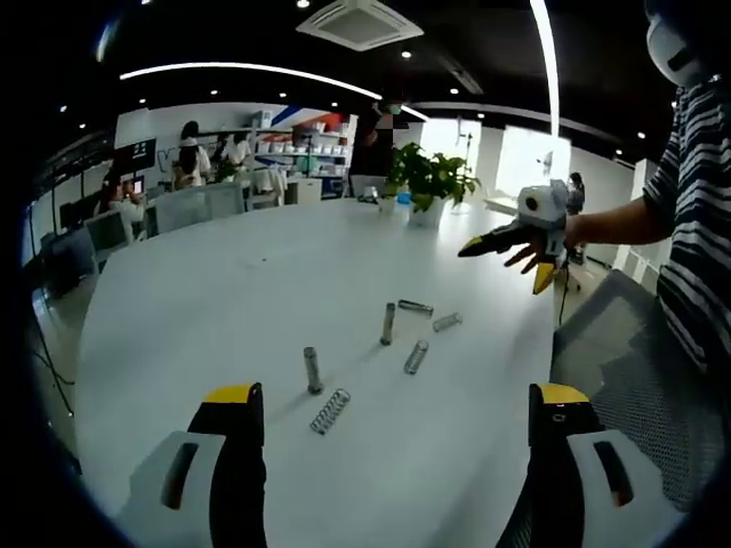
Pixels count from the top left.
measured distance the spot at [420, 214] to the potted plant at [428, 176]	6.0 inches
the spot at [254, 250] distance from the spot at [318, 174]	161.3 inches
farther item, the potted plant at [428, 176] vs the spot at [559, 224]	The potted plant at [428, 176]
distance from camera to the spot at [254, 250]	21.6 inches
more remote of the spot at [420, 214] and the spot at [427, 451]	The spot at [420, 214]
